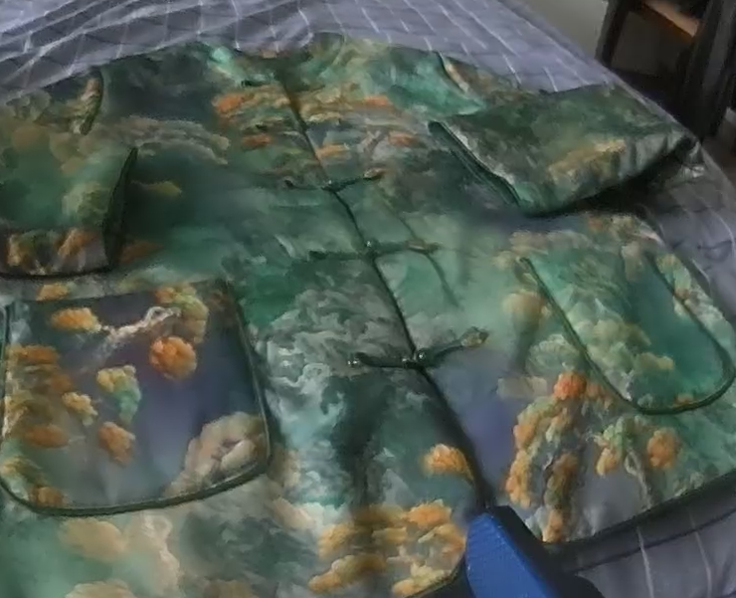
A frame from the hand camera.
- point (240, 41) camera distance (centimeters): 70
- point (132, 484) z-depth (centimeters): 25
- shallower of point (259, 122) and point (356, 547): point (356, 547)
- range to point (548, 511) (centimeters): 26
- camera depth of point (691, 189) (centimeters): 61
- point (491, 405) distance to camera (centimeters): 31
